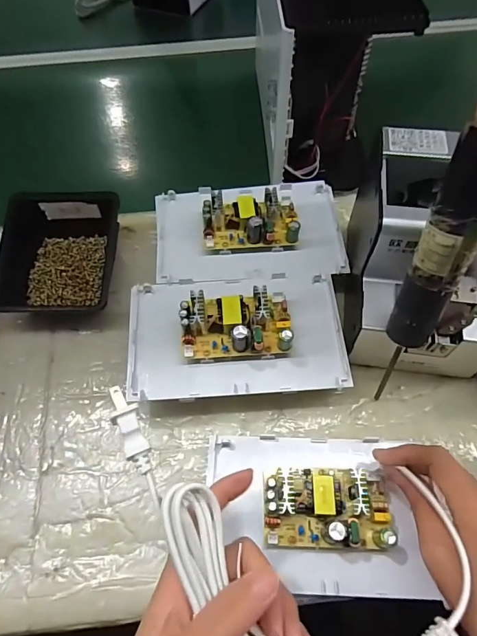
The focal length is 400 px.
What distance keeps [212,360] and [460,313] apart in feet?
0.705

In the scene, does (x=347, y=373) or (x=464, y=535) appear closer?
(x=464, y=535)

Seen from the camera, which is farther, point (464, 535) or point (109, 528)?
point (109, 528)

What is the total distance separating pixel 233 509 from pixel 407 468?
146 millimetres

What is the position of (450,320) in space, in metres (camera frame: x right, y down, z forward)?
(0.177, 0.002, 0.339)

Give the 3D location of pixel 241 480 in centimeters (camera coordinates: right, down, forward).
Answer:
(0.2, 10.9, 26.9)

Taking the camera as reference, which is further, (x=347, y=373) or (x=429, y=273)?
(x=347, y=373)

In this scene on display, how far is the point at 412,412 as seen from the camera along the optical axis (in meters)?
0.385

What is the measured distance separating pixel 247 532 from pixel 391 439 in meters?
0.155

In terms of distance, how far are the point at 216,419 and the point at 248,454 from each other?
4.5 cm

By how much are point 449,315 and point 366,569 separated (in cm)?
21.5

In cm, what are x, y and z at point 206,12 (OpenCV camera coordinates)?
(-6.9, -65.5, 87.6)

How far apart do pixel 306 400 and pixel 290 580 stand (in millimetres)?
149

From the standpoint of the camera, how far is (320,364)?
14.38 inches

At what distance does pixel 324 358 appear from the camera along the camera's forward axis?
36.7 cm

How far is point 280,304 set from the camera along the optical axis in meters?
0.379

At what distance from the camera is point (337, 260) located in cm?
41.8

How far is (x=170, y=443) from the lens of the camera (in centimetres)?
37.5

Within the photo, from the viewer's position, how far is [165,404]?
39.1 centimetres

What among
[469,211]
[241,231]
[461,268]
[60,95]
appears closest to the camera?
[469,211]

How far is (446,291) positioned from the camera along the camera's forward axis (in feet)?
0.935

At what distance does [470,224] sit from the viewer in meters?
0.251

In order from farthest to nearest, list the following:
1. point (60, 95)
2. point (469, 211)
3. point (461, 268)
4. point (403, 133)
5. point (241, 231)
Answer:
point (60, 95) → point (241, 231) → point (403, 133) → point (461, 268) → point (469, 211)
